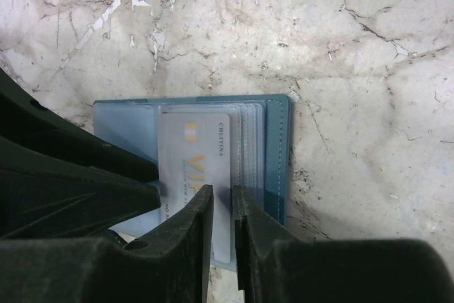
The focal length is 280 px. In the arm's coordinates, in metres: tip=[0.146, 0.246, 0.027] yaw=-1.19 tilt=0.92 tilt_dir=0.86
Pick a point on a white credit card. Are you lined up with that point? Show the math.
White credit card: at (192, 133)
Where the gripper would land if it went straight down: (231, 188)
Error right in the image: about -0.027 m
Error up in the image: about 0.030 m
Image right, in the arm's axes = (cos(yaw), sin(yaw)) = (cos(-1.19), sin(-1.19)) = (0.372, -0.928)
Image up, in the arm's axes = (-sin(yaw), cos(yaw)) = (0.928, 0.372)
Move = error right * image right + error up * image up = -0.027 * (0.372, -0.928) + 0.030 * (0.928, 0.372) = (0.018, 0.036) m
Target = tip + move = (0.146, 0.246) + (0.018, 0.036) = (0.164, 0.282) m
Length of the move = sqrt(0.018^2 + 0.036^2) = 0.040 m
Lined up (within 0.02 m)? 0.040 >= 0.02, so no
